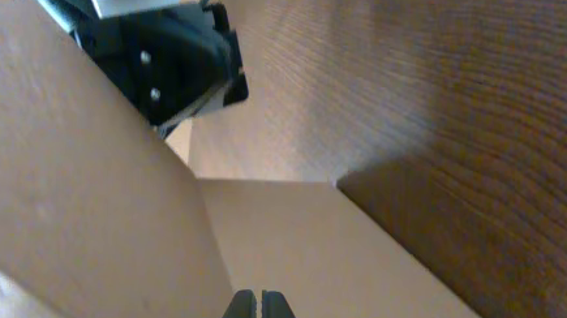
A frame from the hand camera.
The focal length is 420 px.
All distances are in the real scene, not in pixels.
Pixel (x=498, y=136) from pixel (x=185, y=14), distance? 16.8 cm
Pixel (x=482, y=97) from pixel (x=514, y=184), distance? 4.0 cm
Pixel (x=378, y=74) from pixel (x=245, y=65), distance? 30.6 cm
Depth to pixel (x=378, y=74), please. 25.9 cm
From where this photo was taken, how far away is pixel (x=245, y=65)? 53.8 cm
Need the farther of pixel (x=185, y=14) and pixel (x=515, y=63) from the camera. pixel (x=185, y=14)
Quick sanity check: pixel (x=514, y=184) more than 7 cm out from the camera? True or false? true
